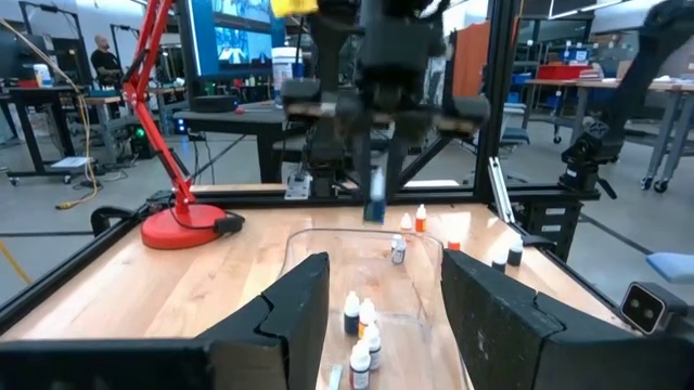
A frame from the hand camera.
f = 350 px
Q1. For a student exercise: find the displacement, in the gripper frame, from the fingertips to the small bottle located at (x=352, y=299).
A1. left: 8 mm; down: 192 mm; forward: 245 mm

